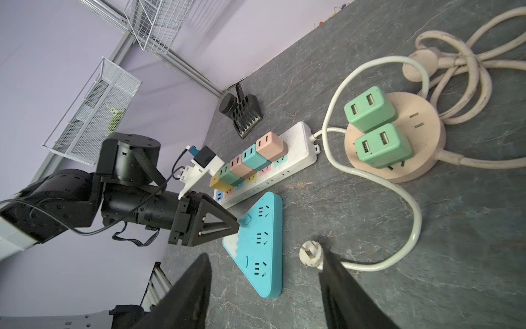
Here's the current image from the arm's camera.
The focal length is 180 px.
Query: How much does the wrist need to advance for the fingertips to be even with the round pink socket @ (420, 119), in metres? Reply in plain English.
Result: Depth-wise, along the approach, the round pink socket @ (420, 119) lies in front of the fingers by 0.136 metres.
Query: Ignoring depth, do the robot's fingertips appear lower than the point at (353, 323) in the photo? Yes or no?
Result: No.
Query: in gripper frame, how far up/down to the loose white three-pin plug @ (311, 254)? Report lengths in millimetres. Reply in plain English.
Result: The gripper's vertical error to the loose white three-pin plug @ (311, 254), expressed in its own frame, is 118 millimetres down.
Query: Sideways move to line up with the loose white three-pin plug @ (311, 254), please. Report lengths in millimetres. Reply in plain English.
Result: With respect to the gripper tips, the lateral displacement of the loose white three-pin plug @ (311, 254) is 60 millimetres right.
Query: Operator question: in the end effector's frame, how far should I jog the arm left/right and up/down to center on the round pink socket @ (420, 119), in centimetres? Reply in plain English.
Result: The in-plane displacement from the gripper axis to the round pink socket @ (420, 119) amounts to 16.9 centimetres right and 3.6 centimetres up.
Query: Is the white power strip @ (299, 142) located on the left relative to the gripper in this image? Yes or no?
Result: no
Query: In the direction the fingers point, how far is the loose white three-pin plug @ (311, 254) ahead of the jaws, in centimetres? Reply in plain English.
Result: The loose white three-pin plug @ (311, 254) lies ahead of the gripper tips, along the gripper axis, by 10.1 centimetres.
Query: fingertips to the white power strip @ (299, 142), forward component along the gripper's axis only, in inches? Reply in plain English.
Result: The along-axis distance from the fingertips to the white power strip @ (299, 142) works out to 9.6 inches.
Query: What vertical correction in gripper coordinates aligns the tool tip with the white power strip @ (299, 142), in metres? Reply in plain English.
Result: The up/down offset of the white power strip @ (299, 142) from the tool axis, in the tool frame, is 0.032 metres down.
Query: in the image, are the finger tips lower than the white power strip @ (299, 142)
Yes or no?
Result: Yes.
